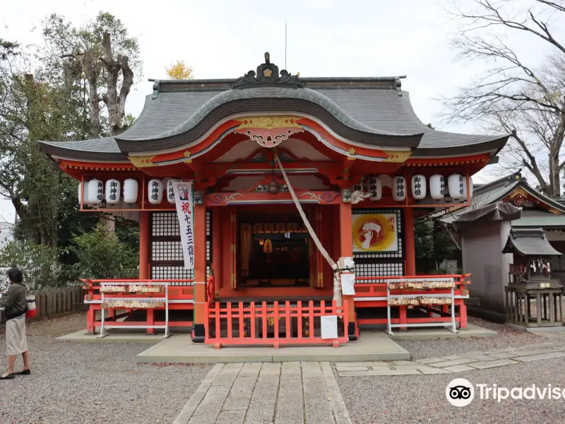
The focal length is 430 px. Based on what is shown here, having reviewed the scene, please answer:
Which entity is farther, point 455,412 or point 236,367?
point 236,367

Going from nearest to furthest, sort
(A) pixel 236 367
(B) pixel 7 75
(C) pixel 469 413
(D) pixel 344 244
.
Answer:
(C) pixel 469 413, (A) pixel 236 367, (D) pixel 344 244, (B) pixel 7 75

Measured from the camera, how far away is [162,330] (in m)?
8.92

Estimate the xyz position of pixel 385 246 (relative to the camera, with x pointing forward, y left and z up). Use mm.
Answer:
(9267, -2215, -737)

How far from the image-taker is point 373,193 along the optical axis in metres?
8.43

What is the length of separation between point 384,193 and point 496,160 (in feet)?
7.84

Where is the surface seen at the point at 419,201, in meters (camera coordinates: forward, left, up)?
(8.93, -2.84, 0.23)

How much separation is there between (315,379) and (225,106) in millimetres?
4067

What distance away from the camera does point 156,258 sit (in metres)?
9.53

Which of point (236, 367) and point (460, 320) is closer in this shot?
point (236, 367)

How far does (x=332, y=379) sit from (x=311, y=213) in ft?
15.5

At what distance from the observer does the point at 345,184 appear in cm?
751

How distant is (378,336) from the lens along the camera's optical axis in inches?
306

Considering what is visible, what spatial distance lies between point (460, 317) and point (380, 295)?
1.73 meters

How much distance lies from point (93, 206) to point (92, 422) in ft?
18.3

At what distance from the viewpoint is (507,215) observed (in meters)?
9.50

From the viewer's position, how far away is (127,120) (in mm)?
22723

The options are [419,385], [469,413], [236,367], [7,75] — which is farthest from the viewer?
[7,75]

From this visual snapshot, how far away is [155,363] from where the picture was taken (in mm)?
6484

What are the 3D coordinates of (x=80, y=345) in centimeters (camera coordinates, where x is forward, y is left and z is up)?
(790, 368, -244)

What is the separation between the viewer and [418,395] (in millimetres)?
4708

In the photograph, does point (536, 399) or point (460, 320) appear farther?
point (460, 320)

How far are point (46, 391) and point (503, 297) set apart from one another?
9.03 meters
